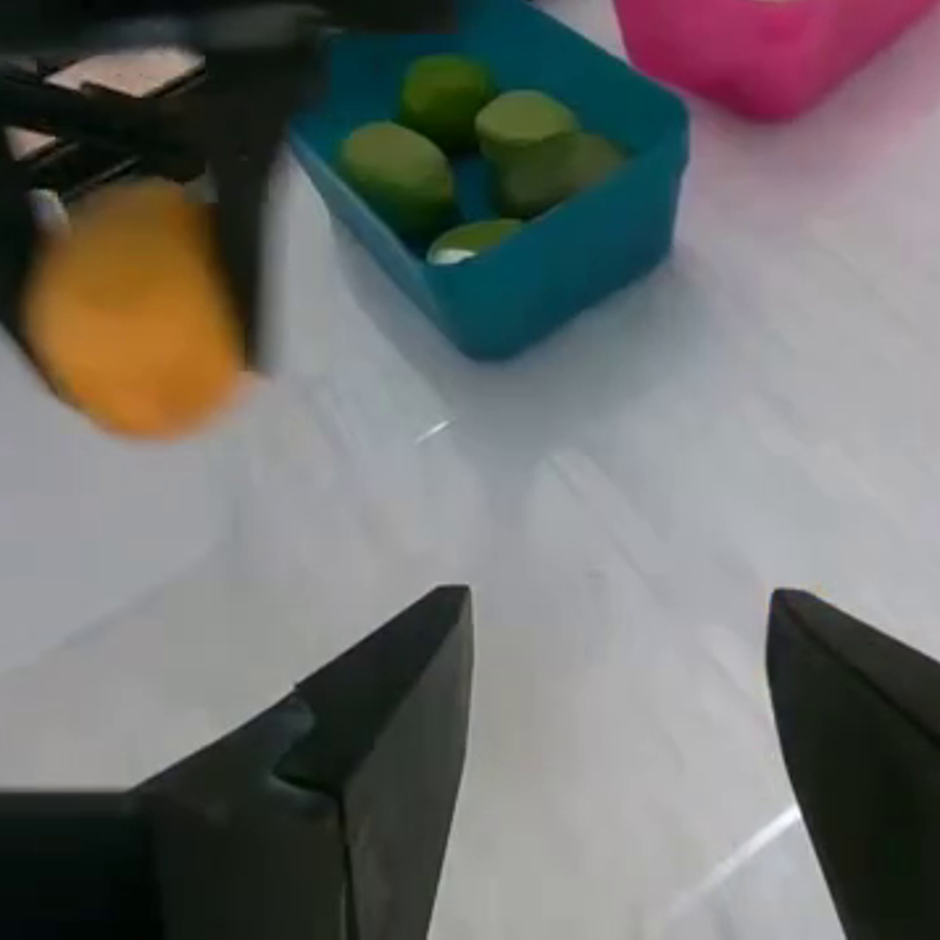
Query: What horizontal direction in the frame should the teal basket at <504, 296> be shifted so that it lines up with the gripper?
Result: Right.
Query: Which sideways direction should the gripper take to stay clear of the green oval fruit at <393, 164>?
Result: Right.
Query: hey, in this photo is the green oval fruit at <393, 164> on the left or right side of the dark green fruit at <570, 161>?
Result: Left.
Query: If the gripper moves 17 centimeters straight forward, do its fingertips overshoot the position level with the green oval fruit at <393, 164>?
Result: No.
